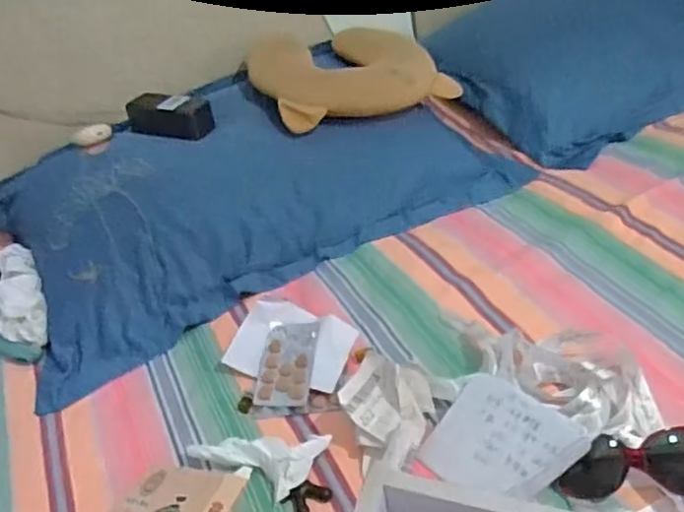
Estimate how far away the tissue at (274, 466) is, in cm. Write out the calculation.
Edges: (186, 450), (328, 446)
Real size ≈ 14.1 cm
Size in the image = √((328 − 186)² + (450 − 446)²) = 142 px
Focal length ≈ 660 px
Distance = focal length × real size ÷ size in the image = 660 × 14.1 ÷ 142 = 65.5 cm
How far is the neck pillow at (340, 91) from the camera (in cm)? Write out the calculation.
Edges: (246, 60), (462, 93)
Real size ≈ 36.0 cm
Size in the image = √((462 − 246)² + (93 − 60)²) = 219 px
Distance = focal length × real size ÷ size in the image = 660 × 36.0 ÷ 219 = 108.5 cm
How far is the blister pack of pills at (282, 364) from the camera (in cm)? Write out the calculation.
Edges: (292, 322), (278, 407)
Real size ≈ 9.7 cm
Size in the image = √((292 − 278)² + (407 − 322)²) = 86 px
Distance = focal length × real size ÷ size in the image = 660 × 9.7 ÷ 86 = 74.4 cm
